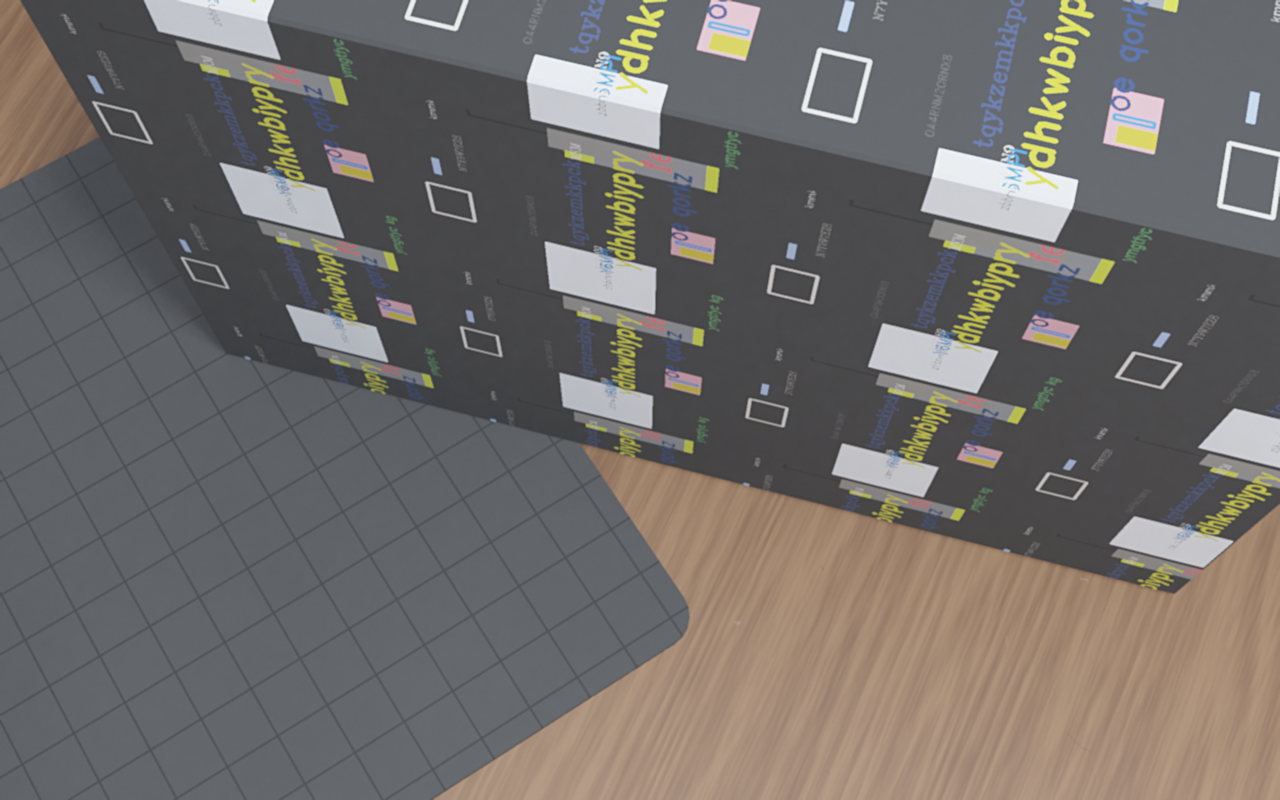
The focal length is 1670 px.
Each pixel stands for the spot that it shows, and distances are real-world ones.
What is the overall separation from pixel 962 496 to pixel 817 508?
53 millimetres

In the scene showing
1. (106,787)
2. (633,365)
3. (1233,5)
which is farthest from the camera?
(106,787)

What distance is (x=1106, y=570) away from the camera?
0.476m

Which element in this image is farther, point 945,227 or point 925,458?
point 925,458

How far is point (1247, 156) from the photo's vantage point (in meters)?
0.308

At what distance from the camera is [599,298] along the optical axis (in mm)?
396

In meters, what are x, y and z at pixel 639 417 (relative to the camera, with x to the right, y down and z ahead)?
(0.000, 0.005, 0.463)

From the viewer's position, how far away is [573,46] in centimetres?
31.6

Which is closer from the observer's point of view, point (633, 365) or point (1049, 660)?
point (633, 365)

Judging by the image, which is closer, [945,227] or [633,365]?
[945,227]

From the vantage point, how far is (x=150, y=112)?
368 millimetres

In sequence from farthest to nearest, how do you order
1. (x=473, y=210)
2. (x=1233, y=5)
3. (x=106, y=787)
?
1. (x=106, y=787)
2. (x=473, y=210)
3. (x=1233, y=5)

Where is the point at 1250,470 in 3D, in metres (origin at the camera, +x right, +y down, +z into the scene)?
(0.142, 0.016, 0.388)

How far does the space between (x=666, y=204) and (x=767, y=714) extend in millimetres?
182

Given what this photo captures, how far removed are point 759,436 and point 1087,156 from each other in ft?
0.532

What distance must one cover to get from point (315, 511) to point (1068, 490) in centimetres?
21.4

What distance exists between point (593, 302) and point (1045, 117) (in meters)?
0.127

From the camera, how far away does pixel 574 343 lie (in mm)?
426

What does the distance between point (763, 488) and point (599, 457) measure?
0.050 metres

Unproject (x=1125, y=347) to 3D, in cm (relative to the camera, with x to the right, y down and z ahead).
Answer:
(10.1, -1.1, 34.8)

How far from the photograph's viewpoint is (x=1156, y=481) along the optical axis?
1.340 feet

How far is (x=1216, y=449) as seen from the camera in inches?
15.06

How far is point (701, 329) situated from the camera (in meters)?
0.397
